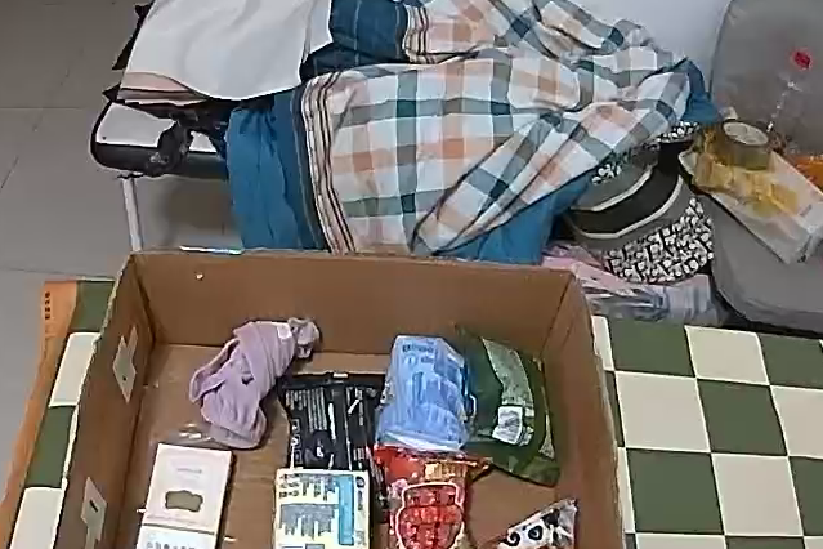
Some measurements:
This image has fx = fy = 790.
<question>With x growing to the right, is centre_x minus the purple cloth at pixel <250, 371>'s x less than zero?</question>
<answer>No</answer>
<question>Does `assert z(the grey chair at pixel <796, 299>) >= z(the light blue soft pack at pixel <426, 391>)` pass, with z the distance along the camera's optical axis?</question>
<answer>Yes</answer>
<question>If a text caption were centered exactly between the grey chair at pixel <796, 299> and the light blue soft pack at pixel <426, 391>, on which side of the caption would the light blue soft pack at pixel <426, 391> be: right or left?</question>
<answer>Left</answer>
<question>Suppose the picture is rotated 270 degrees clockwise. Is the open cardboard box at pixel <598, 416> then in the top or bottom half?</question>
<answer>Top</answer>
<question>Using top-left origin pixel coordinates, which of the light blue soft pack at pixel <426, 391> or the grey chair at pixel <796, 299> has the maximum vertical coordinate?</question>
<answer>The light blue soft pack</answer>
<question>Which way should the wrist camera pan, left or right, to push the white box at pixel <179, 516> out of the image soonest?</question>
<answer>Right</answer>
